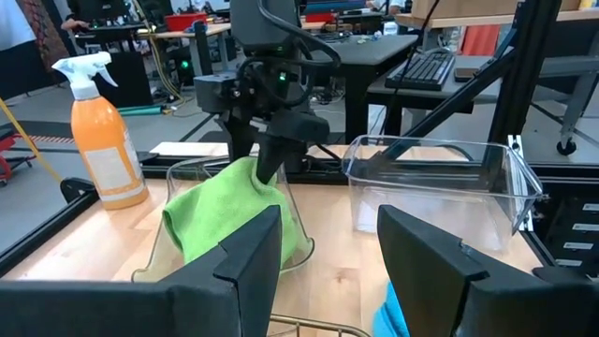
Operator: In the actual world, the point at [550, 96] is how far from the point at [360, 48]? Reply in plain English.
Robot: It's about 234.9cm.
Operator: Report the depth value at the point at [322, 234]. Reply in plain English.
Robot: The point at [322, 234] sits about 47.0cm away.
Operator: How far away does the point at [144, 147] sit from the point where this was shot? Reply in plain English.
Robot: The point at [144, 147] sits about 298.8cm away.
Operator: Estimate depth: the point at [550, 96]. Reply in plain English.
Robot: Depth: 251.8cm.
